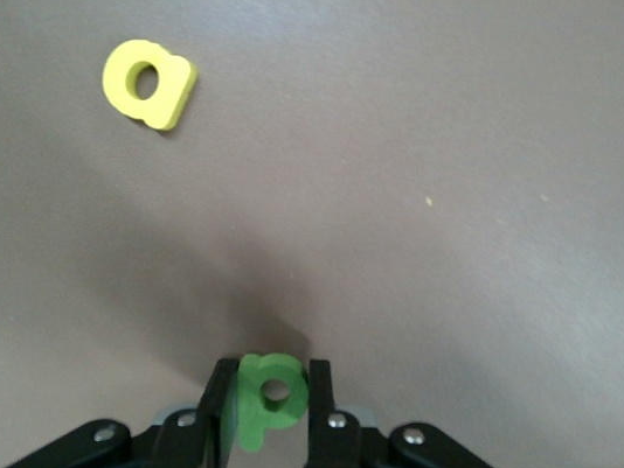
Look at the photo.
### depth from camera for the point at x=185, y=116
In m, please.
0.150 meters

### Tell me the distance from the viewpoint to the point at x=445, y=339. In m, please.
0.168 meters

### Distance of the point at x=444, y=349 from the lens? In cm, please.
16.8 centimeters

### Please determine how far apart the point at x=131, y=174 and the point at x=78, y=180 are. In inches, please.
0.7 inches

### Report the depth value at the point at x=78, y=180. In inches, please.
6.0 inches

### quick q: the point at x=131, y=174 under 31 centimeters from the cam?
yep

